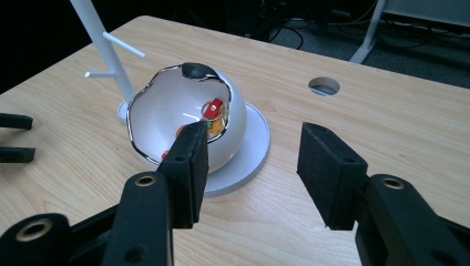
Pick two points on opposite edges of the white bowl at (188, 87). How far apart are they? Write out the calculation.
True size ~ 13.7 cm
Opposite edges: (128, 111), (245, 121)
Apparent size = sqrt((245 - 128)**2 + (121 - 111)**2) = 117 px
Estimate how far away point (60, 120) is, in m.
0.41
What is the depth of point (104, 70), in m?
0.50
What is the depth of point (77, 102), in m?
0.44
